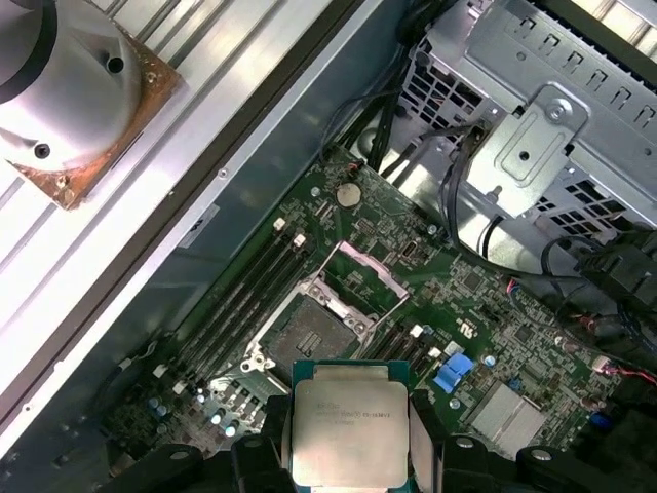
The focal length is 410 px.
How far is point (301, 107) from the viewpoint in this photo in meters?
0.20

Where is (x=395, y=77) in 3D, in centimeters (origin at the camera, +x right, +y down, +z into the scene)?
(5.7, -14.2, 33.3)

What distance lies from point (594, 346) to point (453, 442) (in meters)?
0.28

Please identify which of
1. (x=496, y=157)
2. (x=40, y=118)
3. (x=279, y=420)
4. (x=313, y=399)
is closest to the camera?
(x=279, y=420)

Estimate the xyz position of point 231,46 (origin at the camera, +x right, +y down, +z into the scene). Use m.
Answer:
(-0.086, -0.186, 0.368)

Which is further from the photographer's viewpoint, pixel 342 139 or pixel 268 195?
pixel 342 139

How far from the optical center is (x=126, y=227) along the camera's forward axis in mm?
357

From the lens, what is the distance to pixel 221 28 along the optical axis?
37.0 cm

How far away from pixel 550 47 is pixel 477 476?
271 millimetres

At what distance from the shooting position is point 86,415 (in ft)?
0.91

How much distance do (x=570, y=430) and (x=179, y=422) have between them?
31.2 cm

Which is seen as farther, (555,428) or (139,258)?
(555,428)

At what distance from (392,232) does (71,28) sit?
0.28 m

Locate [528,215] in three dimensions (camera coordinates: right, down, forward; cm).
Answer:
(17.3, -3.0, 34.7)

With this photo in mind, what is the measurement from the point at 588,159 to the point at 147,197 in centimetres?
34.1

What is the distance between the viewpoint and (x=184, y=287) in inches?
11.09

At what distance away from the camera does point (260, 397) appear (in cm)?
32.6

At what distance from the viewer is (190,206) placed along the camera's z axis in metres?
0.19

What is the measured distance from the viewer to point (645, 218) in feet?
0.84

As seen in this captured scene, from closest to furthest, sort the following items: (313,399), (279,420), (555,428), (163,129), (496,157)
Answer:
(279,420) → (313,399) → (496,157) → (555,428) → (163,129)

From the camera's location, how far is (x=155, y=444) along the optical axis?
32.3cm

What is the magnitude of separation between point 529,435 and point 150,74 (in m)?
0.43

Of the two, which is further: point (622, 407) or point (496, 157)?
point (622, 407)
